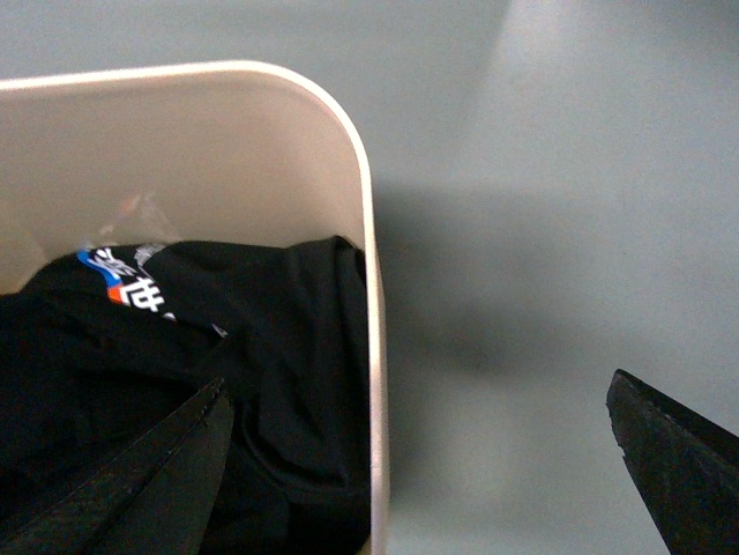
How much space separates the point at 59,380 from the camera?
32.4 centimetres

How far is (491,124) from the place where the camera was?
0.403m

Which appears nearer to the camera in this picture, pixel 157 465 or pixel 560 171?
pixel 157 465

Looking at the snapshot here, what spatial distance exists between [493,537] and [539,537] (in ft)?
0.103

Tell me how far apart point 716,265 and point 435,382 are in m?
0.234

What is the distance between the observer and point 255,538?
0.934ft

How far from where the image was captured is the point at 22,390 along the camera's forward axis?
32.1cm

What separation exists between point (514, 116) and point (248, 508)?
0.369 meters

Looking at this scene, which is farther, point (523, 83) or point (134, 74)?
point (523, 83)

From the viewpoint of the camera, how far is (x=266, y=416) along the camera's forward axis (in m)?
0.286

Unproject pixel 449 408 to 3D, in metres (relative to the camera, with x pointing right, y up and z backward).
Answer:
(0.060, -0.095, -0.347)

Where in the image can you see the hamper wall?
[372, 346]

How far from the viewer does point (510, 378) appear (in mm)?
347

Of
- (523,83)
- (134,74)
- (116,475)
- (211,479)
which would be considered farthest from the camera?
(523,83)

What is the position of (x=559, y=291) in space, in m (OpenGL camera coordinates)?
(0.149, -0.007, -0.361)

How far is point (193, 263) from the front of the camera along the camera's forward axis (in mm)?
327

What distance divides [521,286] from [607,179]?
117mm

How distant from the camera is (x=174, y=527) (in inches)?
3.11
